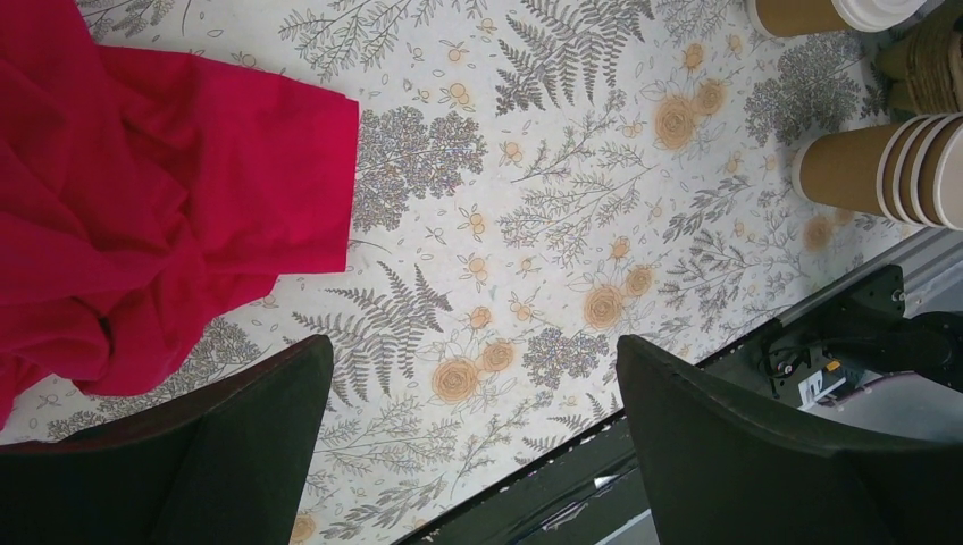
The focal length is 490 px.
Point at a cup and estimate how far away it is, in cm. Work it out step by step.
Position in the image: (837, 161)
Endpoints: (835, 207), (850, 132)
Apparent span = sqrt((850 - 835)^2 + (207 - 132)^2) = 76 px
True span ≈ 6.6 cm
Distance from the camera = focal length * true span / apparent span = 490 * 6.6 / 76 = 42.6 cm
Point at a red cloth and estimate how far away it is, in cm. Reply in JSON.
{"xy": [178, 153], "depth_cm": 29.4}
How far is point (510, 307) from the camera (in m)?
0.410
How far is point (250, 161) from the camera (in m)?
0.311
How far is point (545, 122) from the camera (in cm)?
38.4
